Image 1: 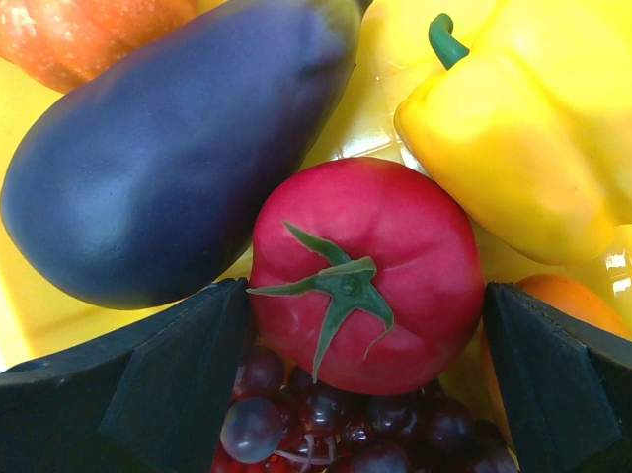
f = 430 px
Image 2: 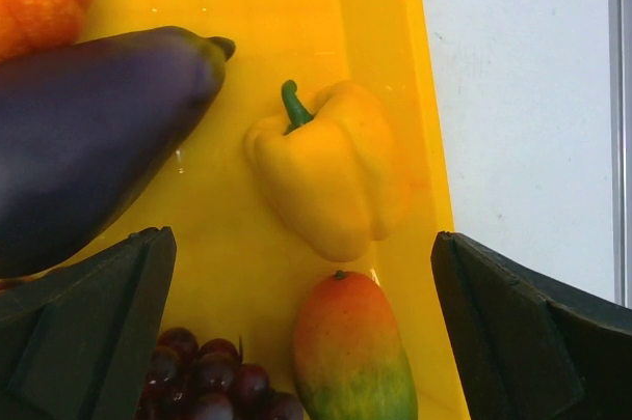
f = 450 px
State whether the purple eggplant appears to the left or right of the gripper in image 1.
left
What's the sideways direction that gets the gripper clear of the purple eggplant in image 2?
right
